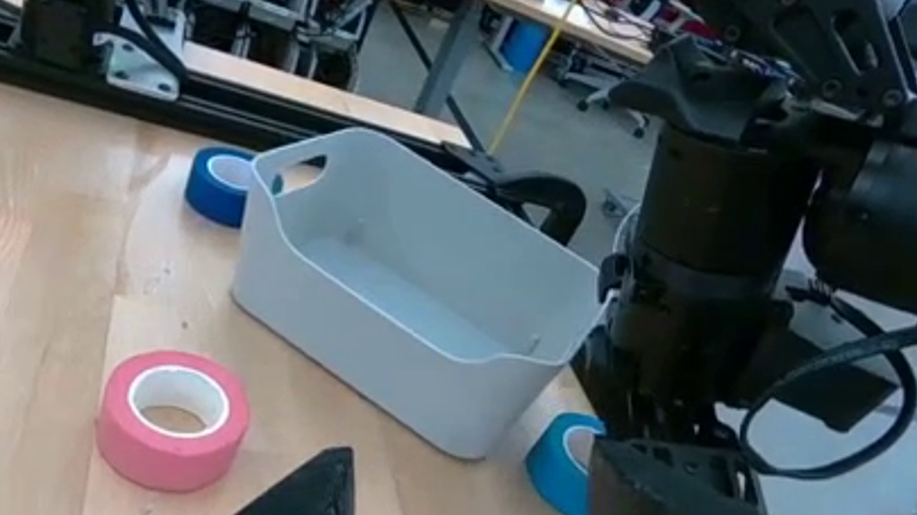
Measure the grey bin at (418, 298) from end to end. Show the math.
Physical size ≈ 18.6 cm
Edges: (250, 171), (550, 381)
Size in the image = √((550 - 250)² + (381 - 171)²) = 366 px
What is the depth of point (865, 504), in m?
2.241
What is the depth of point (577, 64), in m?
4.623
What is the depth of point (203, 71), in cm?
62.2
